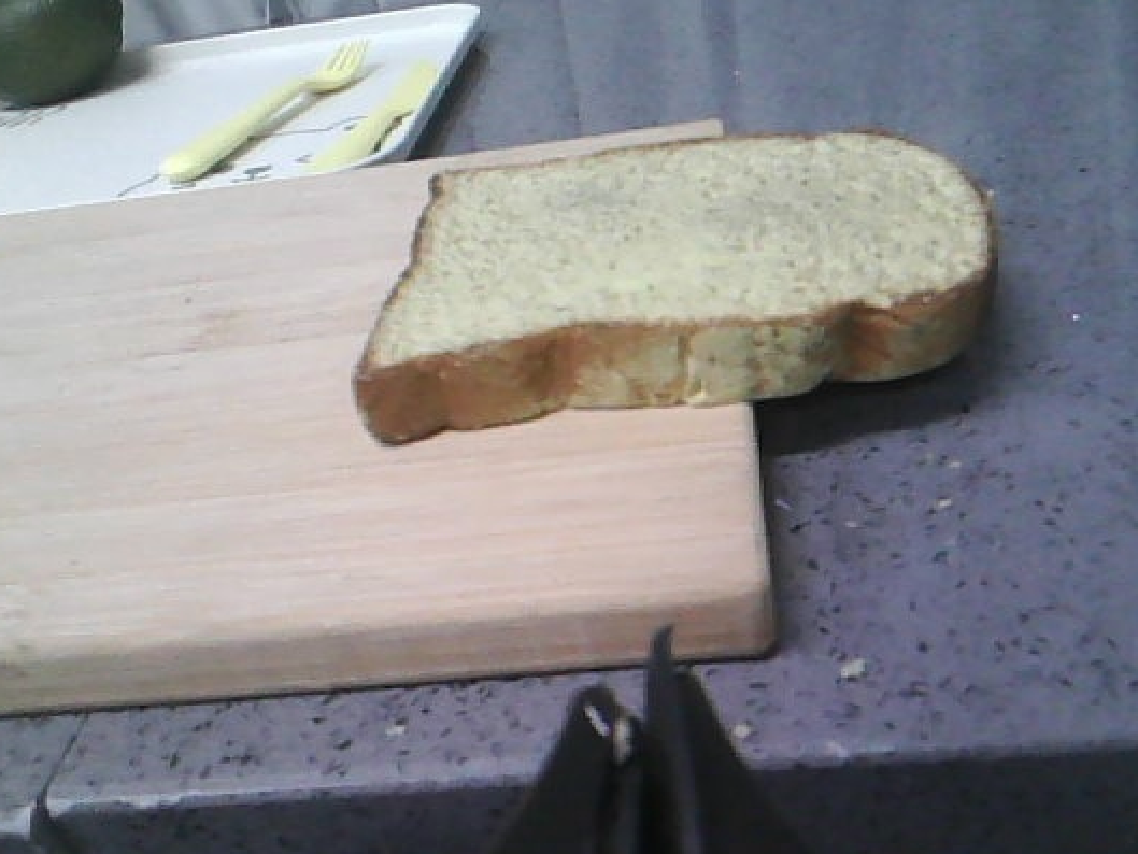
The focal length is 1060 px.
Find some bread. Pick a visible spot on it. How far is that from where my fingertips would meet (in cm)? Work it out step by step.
Where the fingertips would meet: at (646, 765), depth: about 11.7 cm
Bread: at (680, 263), depth: about 24.2 cm
Ahead = object depth - fingertip depth = 24.2 - 11.7 = 12.5 cm
Right of the fingertips: about 1.1 cm
Down from the fingertips: about -8.0 cm
Distance = sqrt(ahead^2 + right^2 + down^2) = sqrt(12.5^2 + 1.1^2 + (-8.0)^2) = 14.9 cm
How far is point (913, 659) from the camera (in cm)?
17.9
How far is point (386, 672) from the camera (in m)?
0.190
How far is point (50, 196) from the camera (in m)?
0.450
